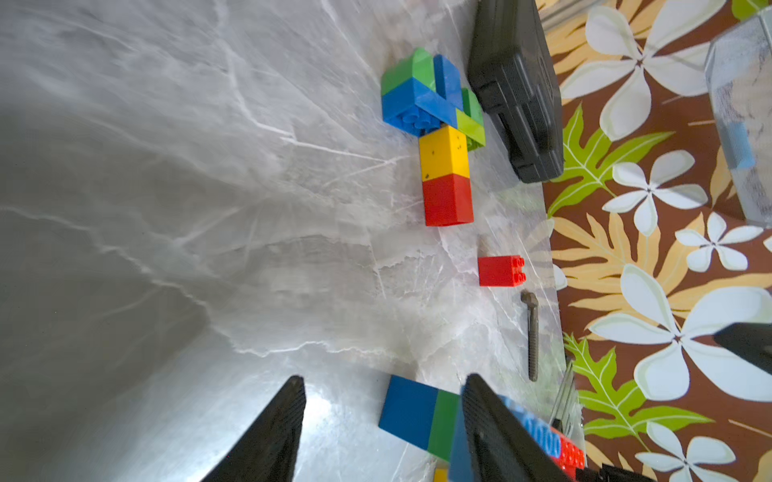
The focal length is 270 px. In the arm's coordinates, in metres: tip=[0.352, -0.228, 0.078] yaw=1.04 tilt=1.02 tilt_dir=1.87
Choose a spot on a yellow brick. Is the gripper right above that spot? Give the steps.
Yellow brick: at (443, 144)
Spot straight below the gripper: (289, 363)
Gap right in the picture ≈ 0.114 m
Gap up in the picture ≈ 0.152 m
Picture right, in the arm's axes = (cos(yaw), sin(yaw)) = (cos(1.04), sin(1.04)) = (0.506, 0.862)
Picture up, in the arm's axes = (-sin(yaw), cos(yaw)) = (-0.862, 0.506)
Move = gap right * picture right + gap up * picture up = 0.114 * (0.506, 0.862) + 0.152 * (-0.862, 0.506) = (-0.073, 0.175) m
Goal = tip + move = (0.352, -0.228) + (-0.073, 0.175) = (0.279, -0.053) m
Distance to move = sqrt((-0.073)^2 + 0.175^2) = 0.190 m
Lined up (within 0.02 m)? 0.190 >= 0.02, so no
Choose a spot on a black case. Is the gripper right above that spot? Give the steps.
Black case: at (513, 79)
Spot straight below the gripper: (289, 363)
Gap right in the picture ≈ 0.236 m
Gap up in the picture ≈ 0.272 m
Picture right, in the arm's axes = (cos(yaw), sin(yaw)) = (cos(1.04), sin(1.04)) = (0.506, 0.862)
Picture up, in the arm's axes = (-sin(yaw), cos(yaw)) = (-0.862, 0.506)
Move = gap right * picture right + gap up * picture up = 0.236 * (0.506, 0.862) + 0.272 * (-0.862, 0.506) = (-0.115, 0.341) m
Goal = tip + move = (0.352, -0.228) + (-0.115, 0.341) = (0.237, 0.113) m
Distance to move = sqrt((-0.115)^2 + 0.341^2) = 0.360 m
Lined up (within 0.02 m)? 0.360 >= 0.02, so no
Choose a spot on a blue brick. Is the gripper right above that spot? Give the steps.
Blue brick: at (416, 111)
Spot straight below the gripper: (289, 363)
Gap right in the picture ≈ 0.079 m
Gap up in the picture ≈ 0.164 m
Picture right, in the arm's axes = (cos(yaw), sin(yaw)) = (cos(1.04), sin(1.04)) = (0.506, 0.862)
Picture up, in the arm's axes = (-sin(yaw), cos(yaw)) = (-0.862, 0.506)
Move = gap right * picture right + gap up * picture up = 0.079 * (0.506, 0.862) + 0.164 * (-0.862, 0.506) = (-0.101, 0.151) m
Goal = tip + move = (0.352, -0.228) + (-0.101, 0.151) = (0.251, -0.077) m
Distance to move = sqrt((-0.101)^2 + 0.151^2) = 0.182 m
Lined up (within 0.02 m)? 0.182 >= 0.02, so no
